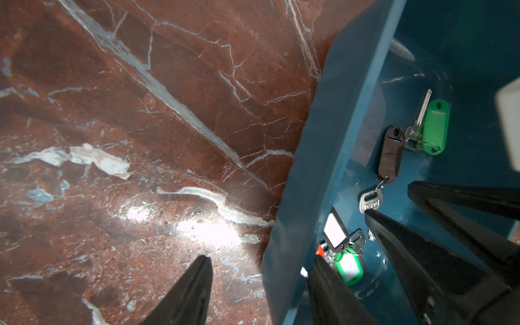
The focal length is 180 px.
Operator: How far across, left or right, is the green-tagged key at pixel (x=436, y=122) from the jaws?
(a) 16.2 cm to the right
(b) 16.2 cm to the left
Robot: a
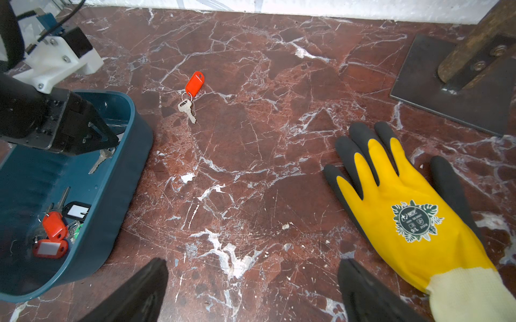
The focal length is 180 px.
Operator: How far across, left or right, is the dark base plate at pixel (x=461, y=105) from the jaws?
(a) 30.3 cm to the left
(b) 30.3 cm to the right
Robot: b
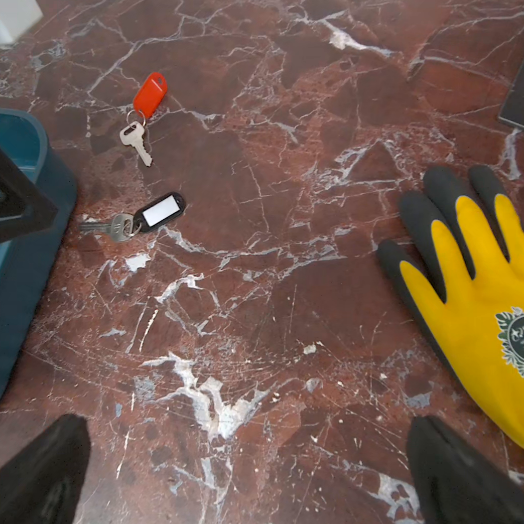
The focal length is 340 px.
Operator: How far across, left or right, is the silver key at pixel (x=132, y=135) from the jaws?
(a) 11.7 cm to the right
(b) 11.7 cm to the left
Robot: b
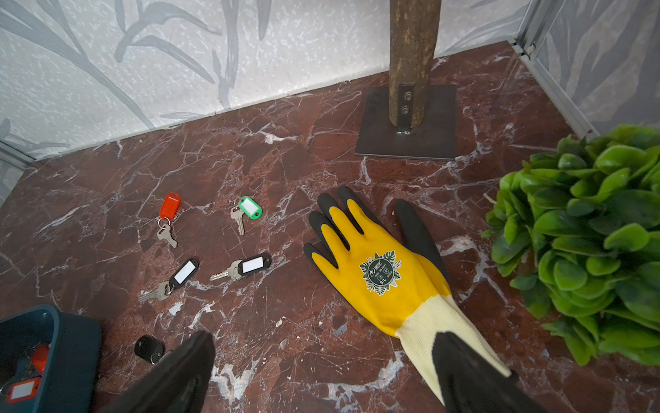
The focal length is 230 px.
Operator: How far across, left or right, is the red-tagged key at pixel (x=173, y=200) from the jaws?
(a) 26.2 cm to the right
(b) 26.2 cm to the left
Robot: b
